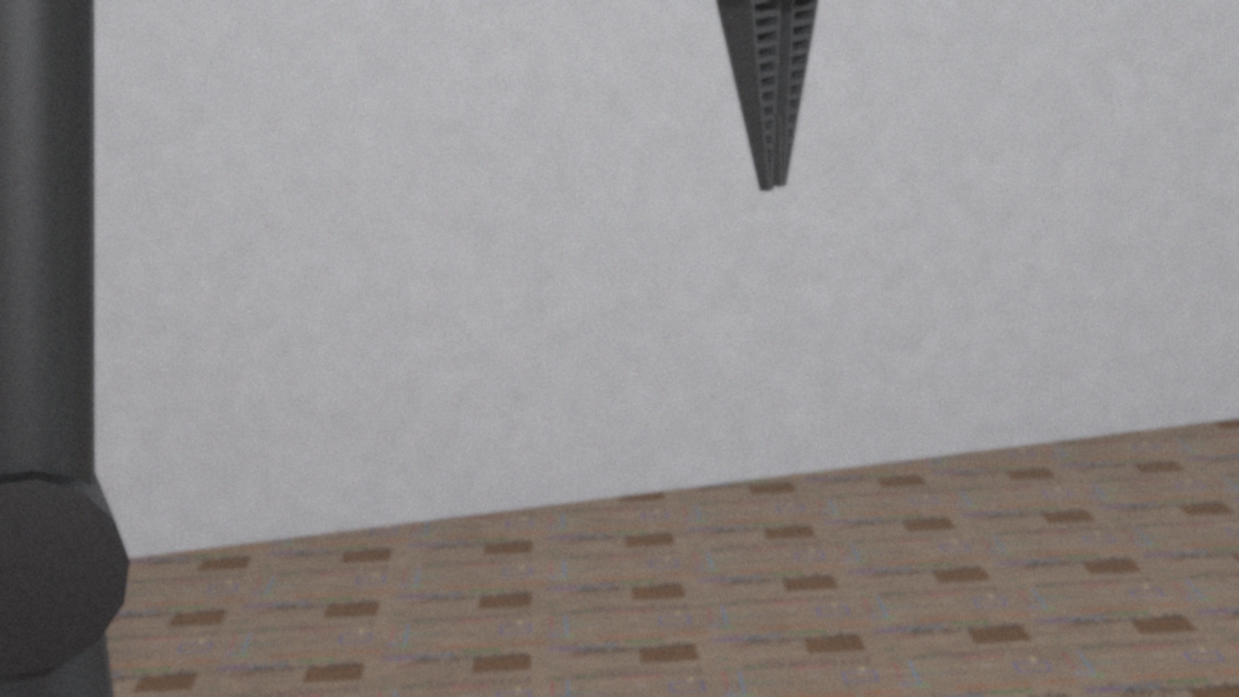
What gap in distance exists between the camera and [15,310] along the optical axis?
26.68 inches

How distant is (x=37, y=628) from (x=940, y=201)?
320.7 centimetres

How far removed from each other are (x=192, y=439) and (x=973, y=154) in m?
1.71

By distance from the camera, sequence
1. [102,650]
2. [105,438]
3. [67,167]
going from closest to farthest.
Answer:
[67,167], [102,650], [105,438]

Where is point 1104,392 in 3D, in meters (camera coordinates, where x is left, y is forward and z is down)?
(-1.083, 3.944, 0.098)

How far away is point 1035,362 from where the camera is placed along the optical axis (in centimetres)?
388.2

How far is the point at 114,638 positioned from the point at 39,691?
2.47 m

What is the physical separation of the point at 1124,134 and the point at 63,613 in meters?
3.43

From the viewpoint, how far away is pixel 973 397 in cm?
386.2

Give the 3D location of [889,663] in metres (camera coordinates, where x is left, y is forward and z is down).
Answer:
(-0.432, 2.822, 0.504)

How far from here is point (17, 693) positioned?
70.9cm

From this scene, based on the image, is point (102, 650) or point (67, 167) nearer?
point (67, 167)

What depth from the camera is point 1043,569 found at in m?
3.19

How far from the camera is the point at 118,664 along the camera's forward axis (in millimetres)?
2955

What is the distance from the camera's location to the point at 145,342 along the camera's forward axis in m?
3.38

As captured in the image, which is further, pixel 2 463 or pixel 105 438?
pixel 105 438

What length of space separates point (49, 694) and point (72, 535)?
72 millimetres

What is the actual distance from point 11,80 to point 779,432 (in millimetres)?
3165

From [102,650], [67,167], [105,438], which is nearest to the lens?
[67,167]

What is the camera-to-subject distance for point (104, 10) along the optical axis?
322.9 cm

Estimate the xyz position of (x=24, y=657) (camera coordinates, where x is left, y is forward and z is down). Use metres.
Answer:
(0.233, 0.693, 0.121)

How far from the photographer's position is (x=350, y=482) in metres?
3.54
